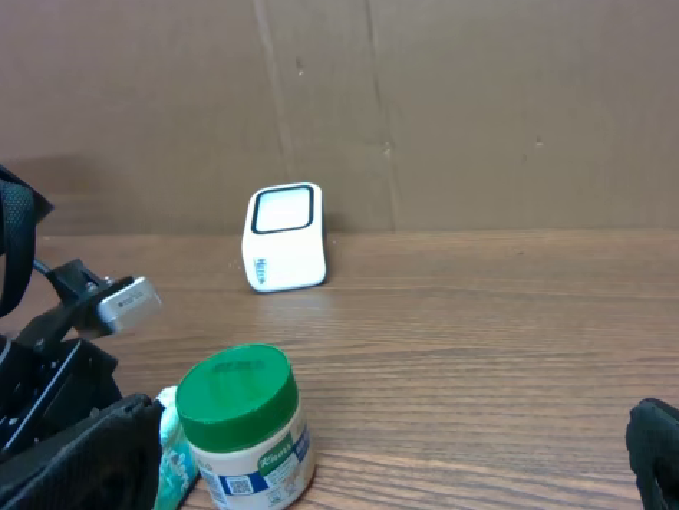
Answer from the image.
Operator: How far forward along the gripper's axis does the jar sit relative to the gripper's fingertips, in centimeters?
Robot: 11.9 cm or so.
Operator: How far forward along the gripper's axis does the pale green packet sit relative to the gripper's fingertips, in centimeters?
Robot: 13.1 cm or so.
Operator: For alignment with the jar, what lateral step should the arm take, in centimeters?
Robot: It's 9.0 cm to the left.
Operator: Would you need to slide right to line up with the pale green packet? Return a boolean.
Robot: False
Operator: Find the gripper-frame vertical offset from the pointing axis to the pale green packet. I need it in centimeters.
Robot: 17.0 cm down in the tool frame.
